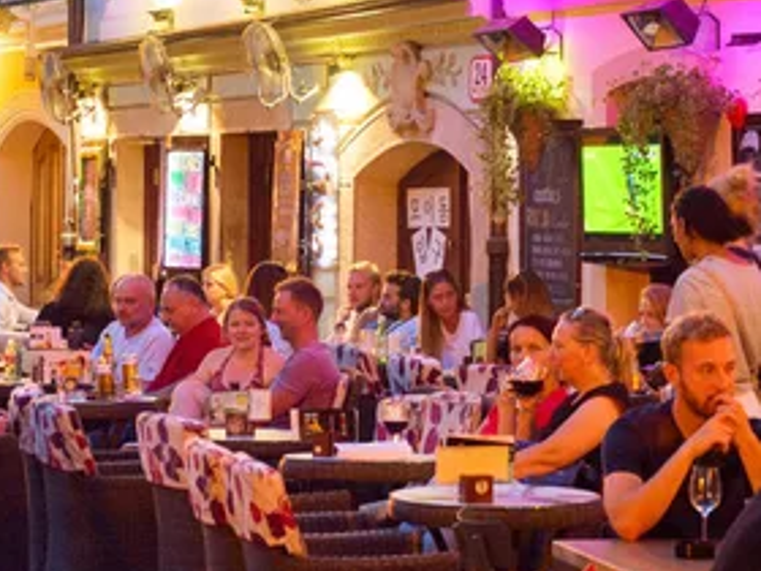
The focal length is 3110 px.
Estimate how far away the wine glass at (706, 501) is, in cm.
764.5
